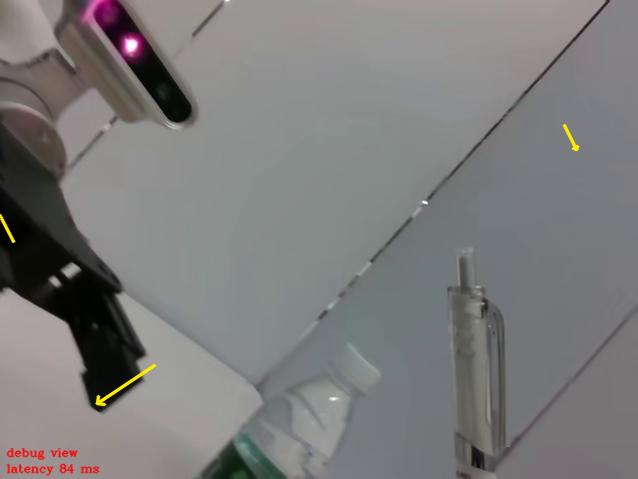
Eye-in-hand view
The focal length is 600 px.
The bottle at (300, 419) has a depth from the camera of 38 centimeters.
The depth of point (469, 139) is 91 centimeters.
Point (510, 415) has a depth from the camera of 58 centimeters.
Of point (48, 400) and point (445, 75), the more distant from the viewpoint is point (445, 75).
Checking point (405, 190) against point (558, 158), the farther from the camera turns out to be point (405, 190).
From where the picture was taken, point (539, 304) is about 64 centimeters away.
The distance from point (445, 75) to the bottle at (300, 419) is 62 centimeters.
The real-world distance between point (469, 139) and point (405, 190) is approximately 12 centimeters.
